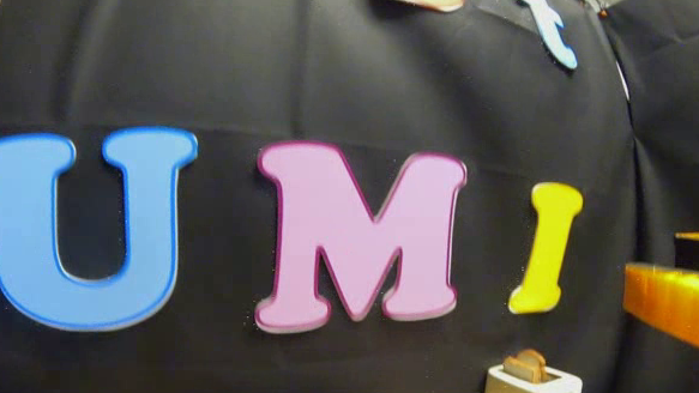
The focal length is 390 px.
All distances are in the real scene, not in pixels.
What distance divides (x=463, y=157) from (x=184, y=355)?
0.589 metres

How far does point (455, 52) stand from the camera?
685mm

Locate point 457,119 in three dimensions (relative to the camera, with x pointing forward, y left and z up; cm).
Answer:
(66.4, -19.6, 16.1)

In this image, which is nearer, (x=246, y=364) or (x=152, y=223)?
(x=152, y=223)

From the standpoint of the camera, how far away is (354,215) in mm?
583

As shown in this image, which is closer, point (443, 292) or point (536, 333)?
point (443, 292)

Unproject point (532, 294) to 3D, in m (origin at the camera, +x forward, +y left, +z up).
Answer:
(0.709, -0.388, -0.211)

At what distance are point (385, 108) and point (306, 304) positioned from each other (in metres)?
0.377

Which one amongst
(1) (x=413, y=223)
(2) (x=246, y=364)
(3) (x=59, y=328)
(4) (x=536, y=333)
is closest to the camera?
(3) (x=59, y=328)

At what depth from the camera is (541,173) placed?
72.1 cm

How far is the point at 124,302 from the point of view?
0.435 meters

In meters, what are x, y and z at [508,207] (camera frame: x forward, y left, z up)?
(0.689, -0.304, -0.015)

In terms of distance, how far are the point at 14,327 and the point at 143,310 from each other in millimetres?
217

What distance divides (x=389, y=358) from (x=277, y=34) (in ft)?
2.122

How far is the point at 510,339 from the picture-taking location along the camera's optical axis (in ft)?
2.286

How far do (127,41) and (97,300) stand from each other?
443 mm

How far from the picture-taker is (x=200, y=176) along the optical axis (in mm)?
504

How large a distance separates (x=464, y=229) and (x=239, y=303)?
0.404 metres

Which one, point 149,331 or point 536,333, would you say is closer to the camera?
point 149,331

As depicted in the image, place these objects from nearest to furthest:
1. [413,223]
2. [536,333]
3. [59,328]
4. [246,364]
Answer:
1. [59,328]
2. [246,364]
3. [413,223]
4. [536,333]

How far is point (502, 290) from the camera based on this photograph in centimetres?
68.6

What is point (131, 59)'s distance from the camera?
1.562ft

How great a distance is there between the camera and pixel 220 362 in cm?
50.0
